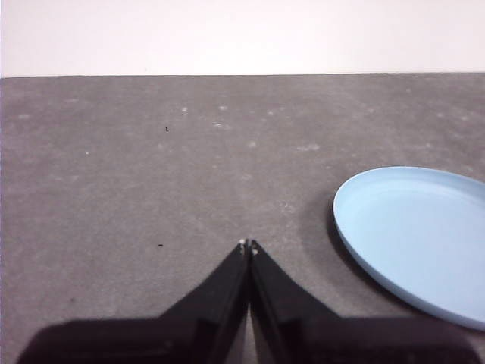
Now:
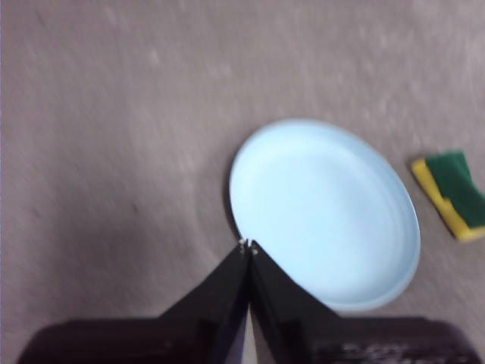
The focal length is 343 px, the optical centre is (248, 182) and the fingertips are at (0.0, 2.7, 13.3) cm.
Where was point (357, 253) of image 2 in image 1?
out of view
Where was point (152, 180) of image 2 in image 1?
[258, 222]
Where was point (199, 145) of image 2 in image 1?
[299, 197]
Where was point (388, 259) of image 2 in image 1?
out of view
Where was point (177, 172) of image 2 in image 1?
[281, 216]
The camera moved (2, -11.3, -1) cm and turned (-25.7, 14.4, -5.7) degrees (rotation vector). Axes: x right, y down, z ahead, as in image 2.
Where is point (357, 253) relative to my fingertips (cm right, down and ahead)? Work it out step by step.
Same point in image 1: out of view, so can't triangulate
Depth by eye ≈ 34.3 cm
Right of the camera = (x - centre x) · depth / focal length = (357 - 248) · 34.3 / 343 = 10.9 cm
Down from the camera = (y - centre y) · depth / focal length = (253 - 182) · 34.3 / 343 = 7.1 cm
Offset = (right, down, depth) - fingertips = (10.9, 7.1, 34.3) - (0.0, 2.7, 13.3) = (10.9, 4.4, 21.0) cm
Between the fingers? no
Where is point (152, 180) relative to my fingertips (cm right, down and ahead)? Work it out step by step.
Same point in image 1: (258, 222)
Lens distortion: small
With the camera's turn undone = (258, 222) rotated by (25.7, -14.4, 5.7) degrees = (171, 58)
Disparity in y = 58 - 180 = -122 px
Pixels from centre = 58 - 182 = -124 px
Depth = (focal length · move down - pixels from centre · move ahead) / disparity = (343 · (-11.3) - (-124) · (-1)) / (-122) = (-3875.9 - 124) / (-122) = -3999.9 / (-122) = 32.8 cm
Right of the camera = (x - centre x) · depth / focal length = (152 - 248) · 32.8 / 343 = -9.2 cm
Down from the camera = (y - centre y) · depth / focal length = (180 - 182) · 32.8 / 343 = -0.2 cm
Offset = (right, down, depth) - fingertips = (-9.2, -0.2, 32.8) - (0.0, 2.7, 13.3) = (-9.2, -2.9, 19.5) cm
Between the fingers? no
